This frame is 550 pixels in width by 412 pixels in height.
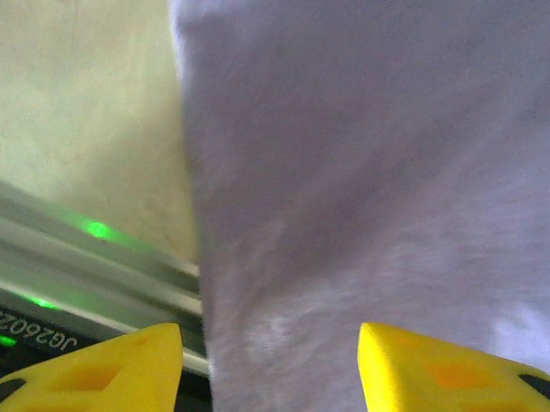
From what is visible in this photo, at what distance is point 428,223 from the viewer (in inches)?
4.08

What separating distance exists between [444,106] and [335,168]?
0.032 metres

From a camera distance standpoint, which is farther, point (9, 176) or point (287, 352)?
point (287, 352)

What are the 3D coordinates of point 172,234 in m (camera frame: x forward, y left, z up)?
(0.105, 0.031, -0.009)

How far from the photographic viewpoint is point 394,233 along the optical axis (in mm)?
105

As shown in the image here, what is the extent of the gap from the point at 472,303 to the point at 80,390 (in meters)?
0.114

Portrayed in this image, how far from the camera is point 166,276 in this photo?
0.111m

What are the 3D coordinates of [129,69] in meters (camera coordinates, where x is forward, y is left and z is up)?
(0.086, 0.036, 0.034)

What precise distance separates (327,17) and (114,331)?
0.119 metres

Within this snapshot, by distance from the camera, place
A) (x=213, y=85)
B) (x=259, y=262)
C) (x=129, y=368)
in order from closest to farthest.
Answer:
(x=129, y=368)
(x=213, y=85)
(x=259, y=262)

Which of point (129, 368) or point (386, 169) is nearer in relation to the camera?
point (129, 368)

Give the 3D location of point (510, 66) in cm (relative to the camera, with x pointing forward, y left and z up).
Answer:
(8.7, -5.8, 3.4)

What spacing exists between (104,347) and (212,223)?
4.3 centimetres

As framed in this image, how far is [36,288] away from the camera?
0.113 m

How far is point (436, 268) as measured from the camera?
0.110 metres

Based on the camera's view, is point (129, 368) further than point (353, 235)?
No

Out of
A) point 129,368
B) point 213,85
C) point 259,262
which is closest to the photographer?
point 129,368

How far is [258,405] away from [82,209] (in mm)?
98

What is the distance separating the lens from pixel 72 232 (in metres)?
0.105

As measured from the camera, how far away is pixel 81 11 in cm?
8.1

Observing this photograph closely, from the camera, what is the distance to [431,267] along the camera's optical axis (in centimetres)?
11.0

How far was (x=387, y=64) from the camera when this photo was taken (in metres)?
0.086

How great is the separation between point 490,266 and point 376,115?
6.2 cm
